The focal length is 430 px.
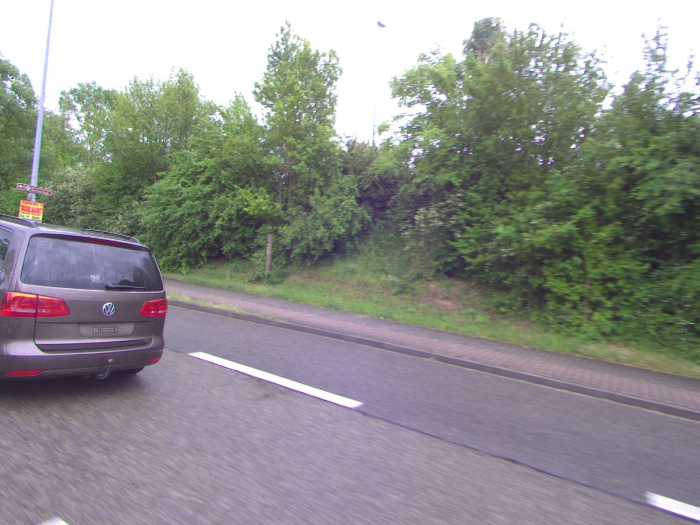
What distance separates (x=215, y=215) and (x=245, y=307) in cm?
659

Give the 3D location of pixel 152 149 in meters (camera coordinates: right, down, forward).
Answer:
(-10.96, -6.03, 24.37)

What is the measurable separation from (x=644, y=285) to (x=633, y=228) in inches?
55.0

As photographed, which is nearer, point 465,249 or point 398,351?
point 398,351

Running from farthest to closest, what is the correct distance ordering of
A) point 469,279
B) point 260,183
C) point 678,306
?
point 260,183 → point 469,279 → point 678,306

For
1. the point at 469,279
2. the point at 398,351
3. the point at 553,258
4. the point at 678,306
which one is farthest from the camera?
the point at 469,279

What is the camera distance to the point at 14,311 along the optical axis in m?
3.54

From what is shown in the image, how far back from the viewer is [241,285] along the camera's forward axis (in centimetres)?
1601

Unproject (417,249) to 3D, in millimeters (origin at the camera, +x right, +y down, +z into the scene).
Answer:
(2403, -440, 15264)

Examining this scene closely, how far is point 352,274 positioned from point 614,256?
26.4 ft

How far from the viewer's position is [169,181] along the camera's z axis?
1857cm

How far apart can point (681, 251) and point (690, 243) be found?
27 cm

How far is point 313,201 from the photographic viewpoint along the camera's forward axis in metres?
16.0

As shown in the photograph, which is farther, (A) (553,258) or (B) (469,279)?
(B) (469,279)

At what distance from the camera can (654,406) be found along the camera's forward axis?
20.5 ft

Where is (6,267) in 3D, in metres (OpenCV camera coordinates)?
(-2.94, 0.05, 3.74)

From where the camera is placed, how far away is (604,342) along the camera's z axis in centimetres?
1012

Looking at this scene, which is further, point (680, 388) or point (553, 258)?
point (553, 258)

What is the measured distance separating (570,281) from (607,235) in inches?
60.5

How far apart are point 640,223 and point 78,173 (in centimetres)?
2728

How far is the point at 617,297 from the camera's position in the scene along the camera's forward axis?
1037 cm

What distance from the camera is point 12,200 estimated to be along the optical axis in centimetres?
2778

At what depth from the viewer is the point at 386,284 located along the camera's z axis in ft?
47.5
